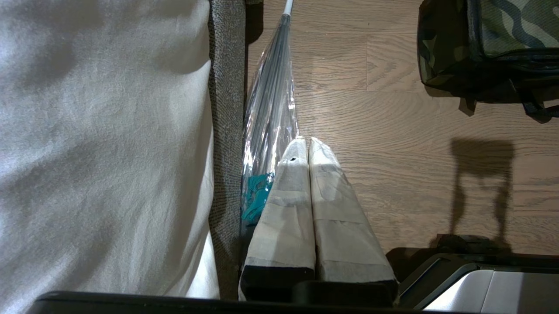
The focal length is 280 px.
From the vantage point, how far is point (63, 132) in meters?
0.103

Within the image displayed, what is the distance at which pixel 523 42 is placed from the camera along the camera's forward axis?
1.447ft

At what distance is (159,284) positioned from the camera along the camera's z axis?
16.9 cm

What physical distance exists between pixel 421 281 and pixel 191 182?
1.133 ft

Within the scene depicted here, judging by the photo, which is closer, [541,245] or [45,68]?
[45,68]

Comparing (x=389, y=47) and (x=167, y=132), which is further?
(x=389, y=47)

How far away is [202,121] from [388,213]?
48.5 cm

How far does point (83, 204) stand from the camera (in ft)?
0.370

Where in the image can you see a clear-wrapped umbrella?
[270, 109]

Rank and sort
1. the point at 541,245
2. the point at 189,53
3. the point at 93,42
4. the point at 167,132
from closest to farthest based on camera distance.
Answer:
the point at 93,42
the point at 167,132
the point at 189,53
the point at 541,245

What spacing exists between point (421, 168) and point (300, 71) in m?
0.334

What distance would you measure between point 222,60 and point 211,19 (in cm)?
4.5

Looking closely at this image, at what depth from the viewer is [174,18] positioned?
7.60 inches

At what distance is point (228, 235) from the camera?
37.0 cm

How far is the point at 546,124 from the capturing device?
59.9cm

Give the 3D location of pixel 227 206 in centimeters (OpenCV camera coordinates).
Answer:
(-6.8, 6.0, 37.0)

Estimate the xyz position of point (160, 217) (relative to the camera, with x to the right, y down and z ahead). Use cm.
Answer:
(-6.9, 3.3, 16.4)

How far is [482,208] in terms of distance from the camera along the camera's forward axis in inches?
23.20
